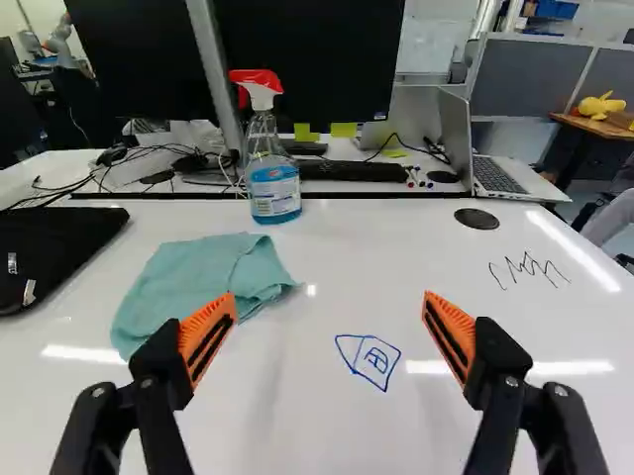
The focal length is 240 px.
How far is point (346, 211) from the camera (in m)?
0.550
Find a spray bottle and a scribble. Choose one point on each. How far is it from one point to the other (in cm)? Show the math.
Spray bottle: at (271, 173), depth ≈ 44.4 cm
Scribble: at (370, 358), depth ≈ 27.6 cm
Offset in the image plane ≈ 30.9 cm
Depth offset = 44.4 − 27.6 = 16.8 cm
Straight-line distance = √(offset in the image plane² + depth offset²) = √(30.9² + 16.8²) = 35.2 cm
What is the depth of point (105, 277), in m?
0.381
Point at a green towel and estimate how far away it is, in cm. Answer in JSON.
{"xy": [185, 274], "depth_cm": 35.1}
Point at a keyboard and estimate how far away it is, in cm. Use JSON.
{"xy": [491, 177], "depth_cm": 64.5}
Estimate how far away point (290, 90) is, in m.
0.572
